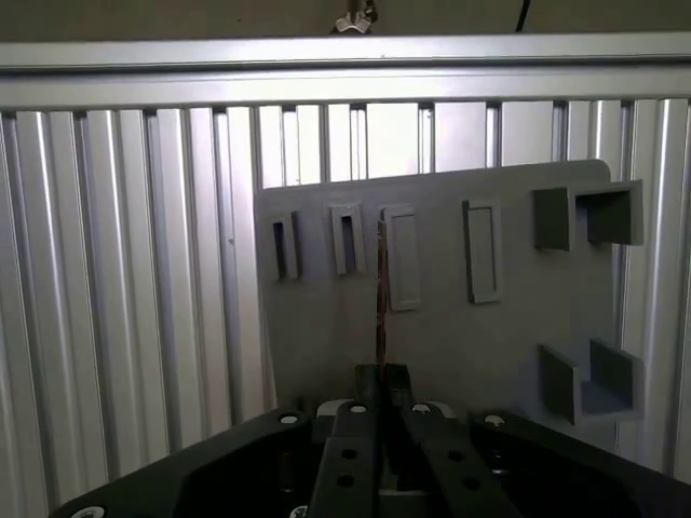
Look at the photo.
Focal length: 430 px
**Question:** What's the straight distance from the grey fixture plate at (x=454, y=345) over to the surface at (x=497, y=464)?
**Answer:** 14.4 cm

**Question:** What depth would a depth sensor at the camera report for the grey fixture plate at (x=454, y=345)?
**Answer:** 25.3 cm

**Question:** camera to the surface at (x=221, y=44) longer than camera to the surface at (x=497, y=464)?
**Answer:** yes

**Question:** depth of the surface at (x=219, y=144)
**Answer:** 24.5 cm

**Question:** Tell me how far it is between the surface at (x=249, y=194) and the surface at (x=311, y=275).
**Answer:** 5.9 cm

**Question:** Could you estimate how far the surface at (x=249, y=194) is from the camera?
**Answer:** 24.8 cm

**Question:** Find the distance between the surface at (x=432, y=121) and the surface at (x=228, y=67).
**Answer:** 12.0 cm

